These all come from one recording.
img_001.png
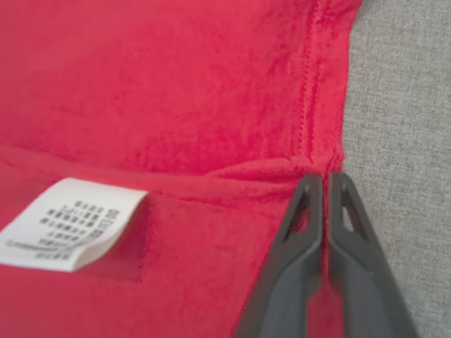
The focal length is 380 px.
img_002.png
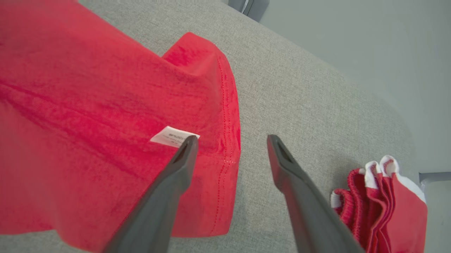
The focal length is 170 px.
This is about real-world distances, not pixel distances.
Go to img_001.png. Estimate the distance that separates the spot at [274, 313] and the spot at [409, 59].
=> 121 mm
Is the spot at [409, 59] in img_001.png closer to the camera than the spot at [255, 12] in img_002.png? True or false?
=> true
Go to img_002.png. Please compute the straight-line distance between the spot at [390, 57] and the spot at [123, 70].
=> 661 mm
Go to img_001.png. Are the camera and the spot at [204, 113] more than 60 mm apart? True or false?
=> true
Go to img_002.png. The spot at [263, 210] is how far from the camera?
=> 168 mm
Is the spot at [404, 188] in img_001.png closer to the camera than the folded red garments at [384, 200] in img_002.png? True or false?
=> true
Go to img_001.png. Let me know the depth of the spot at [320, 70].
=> 142 mm
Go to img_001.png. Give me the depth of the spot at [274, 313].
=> 65 mm
